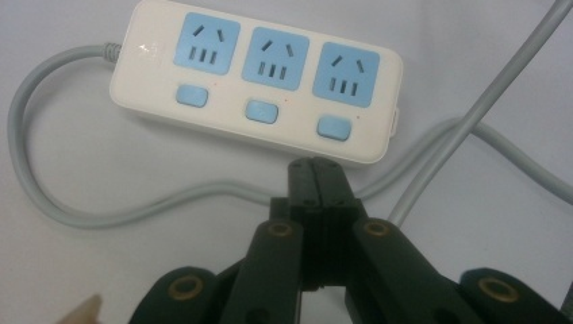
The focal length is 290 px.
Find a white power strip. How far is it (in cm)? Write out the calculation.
Position in the image: (257, 87)
Endpoints: (121, 47), (396, 113)
Apparent size = √((396 - 121)² + (113 - 47)²) = 283 px
Real size ≈ 16.6 cm
Depth = focal length · real size / apparent size = 290 · 16.6 / 283 = 17.0 cm
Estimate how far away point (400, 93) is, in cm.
19.8
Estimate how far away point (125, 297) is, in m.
0.187
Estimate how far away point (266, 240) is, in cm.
6.8
